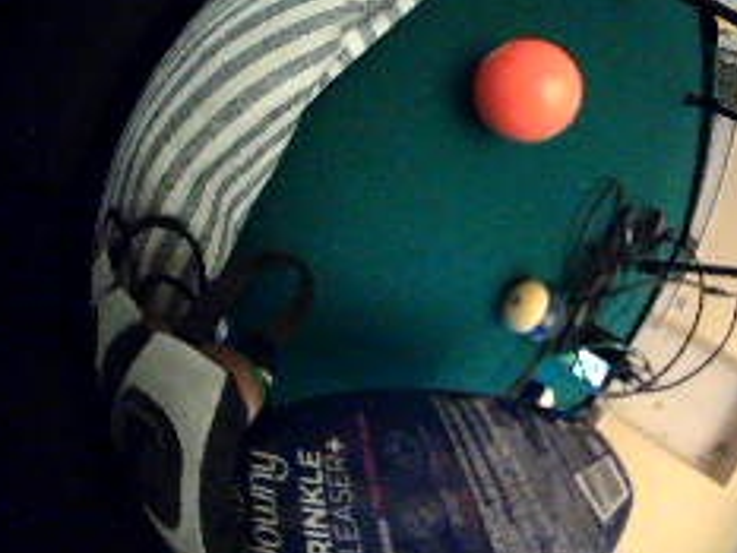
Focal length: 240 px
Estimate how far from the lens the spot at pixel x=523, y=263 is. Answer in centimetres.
18.5 centimetres
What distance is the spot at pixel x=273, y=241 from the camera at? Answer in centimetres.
12.3 centimetres
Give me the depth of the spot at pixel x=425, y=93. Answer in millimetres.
107 millimetres
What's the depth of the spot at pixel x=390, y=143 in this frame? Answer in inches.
4.6 inches
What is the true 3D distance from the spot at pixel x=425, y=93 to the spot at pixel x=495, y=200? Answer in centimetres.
8.7 centimetres
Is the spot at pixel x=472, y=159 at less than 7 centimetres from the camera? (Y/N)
N
